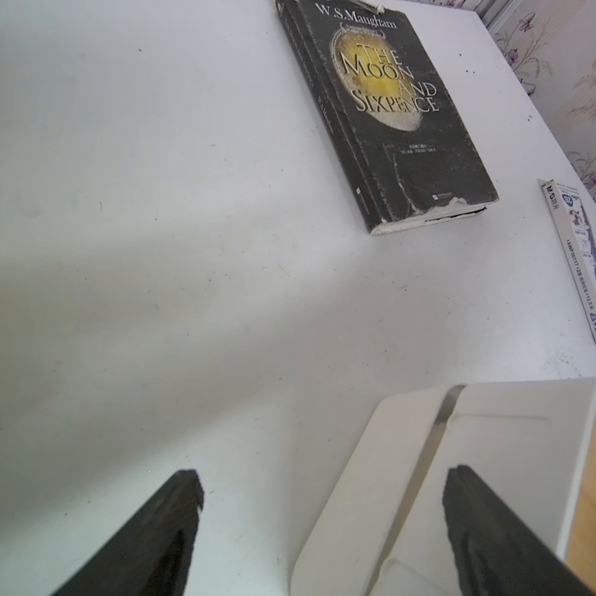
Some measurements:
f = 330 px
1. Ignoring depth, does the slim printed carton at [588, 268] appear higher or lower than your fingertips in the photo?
Higher
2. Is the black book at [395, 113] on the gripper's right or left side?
Right
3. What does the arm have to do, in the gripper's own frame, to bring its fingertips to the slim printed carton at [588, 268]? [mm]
Right by 287 millimeters / down by 52 millimeters / forward by 272 millimeters
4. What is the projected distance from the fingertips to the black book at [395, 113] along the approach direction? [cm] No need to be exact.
27 centimeters
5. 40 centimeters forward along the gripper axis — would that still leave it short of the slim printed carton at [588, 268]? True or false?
False
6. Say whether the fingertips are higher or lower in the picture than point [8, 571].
Higher
